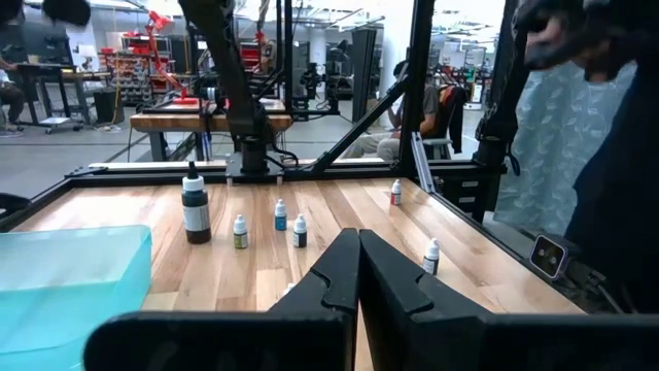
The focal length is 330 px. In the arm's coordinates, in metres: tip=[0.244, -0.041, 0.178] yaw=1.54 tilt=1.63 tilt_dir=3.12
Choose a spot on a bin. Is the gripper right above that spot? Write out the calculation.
Bin: pixel (71, 278)
Where the gripper would land: below the image
Gap right in the image ≈ -0.325 m
Gap up in the image ≈ 0.250 m
Image right, in the arm's axes = (cos(yaw), sin(yaw)) = (cos(1.54), sin(1.54)) = (0.031, 1.000)
Image up, in the arm's axes = (-sin(yaw), cos(yaw)) = (-1.000, 0.031)
Move = gap right × image right + gap up × image up = -0.325 × (0.031, 1.000) + 0.250 × (-1.000, 0.031) = (-0.260, -0.317) m
New position = tip + move = (0.244, -0.041) + (-0.260, -0.317) = (-0.016, -0.358) m
Length of the move = √((-0.260)² + (-0.317)²) = 0.410 m
Lined up (within 0.02 m)? 0.410 ≥ 0.02, so no
